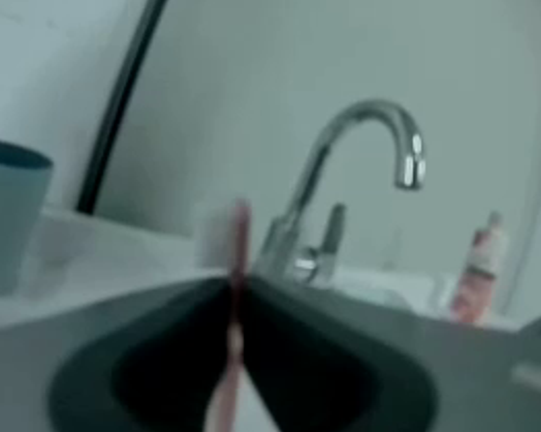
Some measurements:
> What's the camera's distance to the cup? [centimetres] Leave out the unit. If something is missing from the image, reply "NOT_FOUND".
18.4
